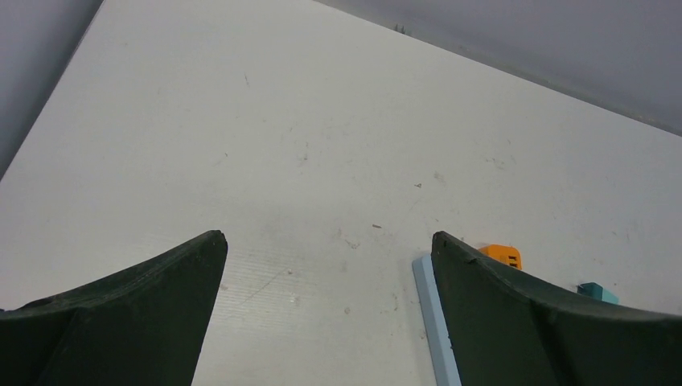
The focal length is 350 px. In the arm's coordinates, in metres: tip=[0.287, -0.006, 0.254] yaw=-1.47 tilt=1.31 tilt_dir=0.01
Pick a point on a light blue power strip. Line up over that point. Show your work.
Light blue power strip: at (422, 267)
Spot straight below the gripper: (260, 303)
Error right in the image ≈ 0.193 m
Error up in the image ≈ 0.051 m
Image right, in the arm's axes = (cos(yaw), sin(yaw)) = (cos(-1.47), sin(-1.47)) = (0.101, -0.995)
Image up, in the arm's axes = (-sin(yaw), cos(yaw)) = (0.995, 0.101)
Move = error right × image right + error up × image up = 0.193 × (0.101, -0.995) + 0.051 × (0.995, 0.101) = (0.070, -0.187) m
Goal = tip + move = (0.287, -0.006) + (0.070, -0.187) = (0.357, -0.193) m
Length of the move = √(0.070² + (-0.187)²) = 0.200 m
Lined up before the move (within 0.02 m)? 0.200 ≥ 0.02, so no
